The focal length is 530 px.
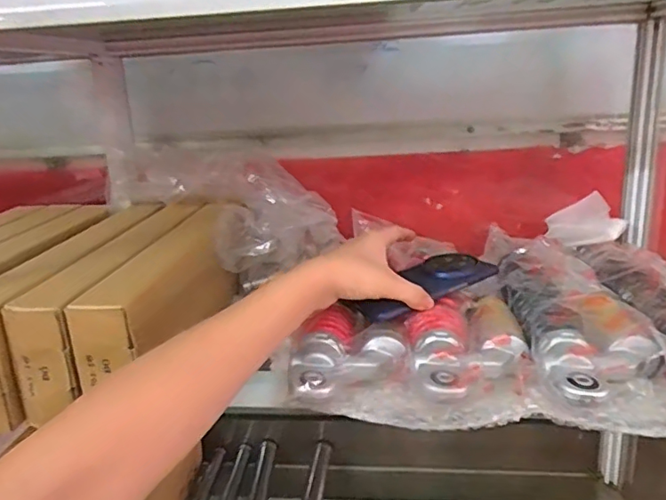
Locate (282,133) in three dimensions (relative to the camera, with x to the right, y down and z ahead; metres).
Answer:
(-0.082, -0.187, 0.848)

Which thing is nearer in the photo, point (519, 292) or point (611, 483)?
point (519, 292)

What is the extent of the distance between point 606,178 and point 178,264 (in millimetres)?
585

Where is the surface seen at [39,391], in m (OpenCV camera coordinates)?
(-0.249, 0.119, 0.452)

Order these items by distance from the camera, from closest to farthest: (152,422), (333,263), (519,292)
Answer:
1. (152,422)
2. (333,263)
3. (519,292)

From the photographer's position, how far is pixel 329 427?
91.5cm

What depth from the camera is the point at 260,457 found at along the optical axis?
0.88 m

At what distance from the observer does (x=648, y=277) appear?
1.746ft

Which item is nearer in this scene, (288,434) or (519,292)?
(519,292)

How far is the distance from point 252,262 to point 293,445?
15.22 inches

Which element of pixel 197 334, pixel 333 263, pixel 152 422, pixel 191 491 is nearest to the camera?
pixel 152 422

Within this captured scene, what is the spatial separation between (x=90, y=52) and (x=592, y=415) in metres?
0.69

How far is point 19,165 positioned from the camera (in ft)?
2.86

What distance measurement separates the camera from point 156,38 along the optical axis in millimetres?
700

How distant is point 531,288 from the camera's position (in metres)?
0.56

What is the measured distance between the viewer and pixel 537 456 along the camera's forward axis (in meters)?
0.87

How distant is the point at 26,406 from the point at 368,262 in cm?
32.0

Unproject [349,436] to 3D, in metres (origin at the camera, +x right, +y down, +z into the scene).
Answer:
(0.027, 0.309, 0.906)

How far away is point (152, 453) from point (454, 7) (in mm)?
511

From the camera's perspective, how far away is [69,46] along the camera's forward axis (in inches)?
25.09

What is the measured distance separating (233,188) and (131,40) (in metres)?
0.24

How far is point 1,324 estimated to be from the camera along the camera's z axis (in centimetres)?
43.3

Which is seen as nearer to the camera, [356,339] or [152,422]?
[152,422]
